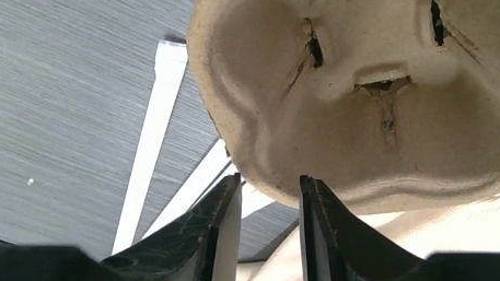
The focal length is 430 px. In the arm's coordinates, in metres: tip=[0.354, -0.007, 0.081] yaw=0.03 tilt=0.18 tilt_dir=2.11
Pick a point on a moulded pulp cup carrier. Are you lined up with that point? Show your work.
Moulded pulp cup carrier: at (387, 69)
Where the gripper would land: (271, 185)
Gap right in the image: about 0.040 m
Gap up in the image: about 0.025 m
Image right, in the arm's axes = (cos(yaw), sin(yaw)) = (cos(0.03), sin(0.03)) = (1.000, 0.030)
Image up, in the arm's axes = (-sin(yaw), cos(yaw)) = (-0.030, 1.000)
Move = gap right * image right + gap up * image up = 0.040 * (1.000, 0.030) + 0.025 * (-0.030, 1.000) = (0.039, 0.026) m
New position = tip + move = (0.354, -0.007) + (0.039, 0.026) = (0.393, 0.019) m
Distance to move = sqrt(0.039^2 + 0.026^2) = 0.047 m
Lined up (within 0.02 m)? 0.047 >= 0.02, so no
